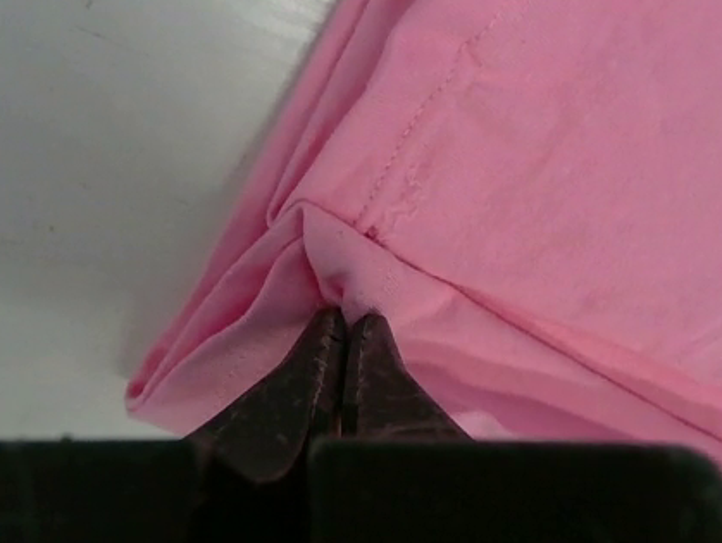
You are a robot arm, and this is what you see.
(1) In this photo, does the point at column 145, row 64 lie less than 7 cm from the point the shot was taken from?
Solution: No
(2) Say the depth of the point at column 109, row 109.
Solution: Approximately 13.1 cm
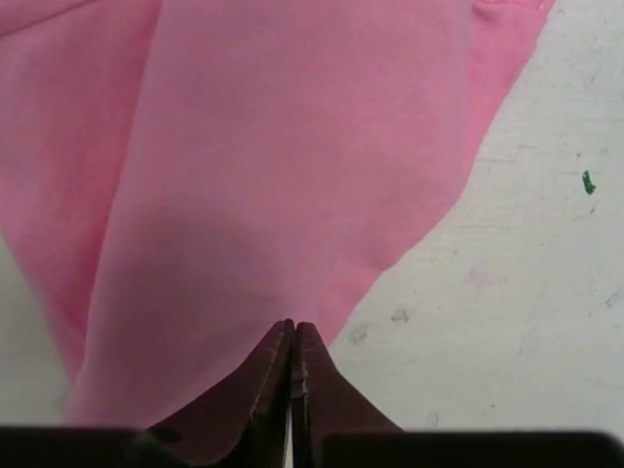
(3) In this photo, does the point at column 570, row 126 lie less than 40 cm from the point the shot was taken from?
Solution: Yes
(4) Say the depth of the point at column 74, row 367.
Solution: Approximately 16.6 cm
